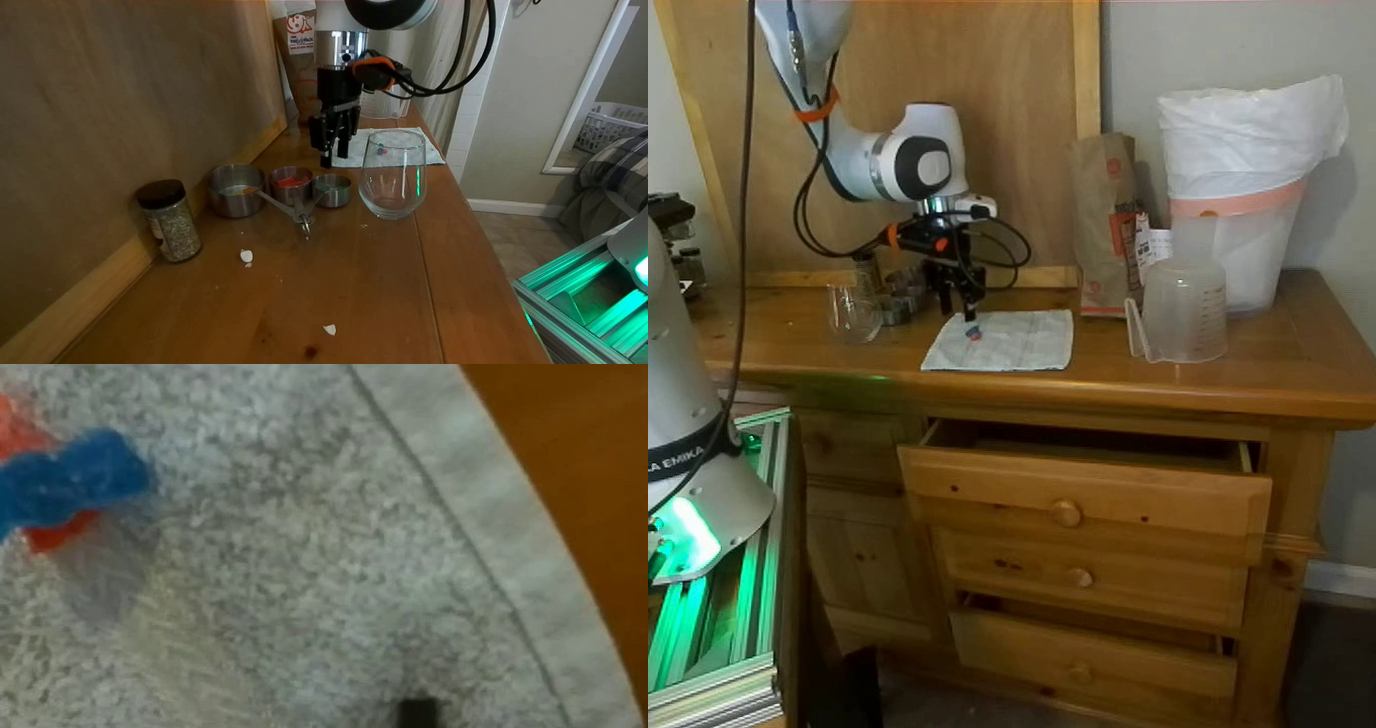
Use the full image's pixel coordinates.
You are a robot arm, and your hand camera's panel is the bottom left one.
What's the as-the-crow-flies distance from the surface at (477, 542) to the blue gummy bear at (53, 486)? About 0.071 m.
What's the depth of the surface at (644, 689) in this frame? About 0.160 m.
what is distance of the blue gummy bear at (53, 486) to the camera About 0.142 m.
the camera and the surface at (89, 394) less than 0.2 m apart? Yes.
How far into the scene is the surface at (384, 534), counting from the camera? About 0.152 m.
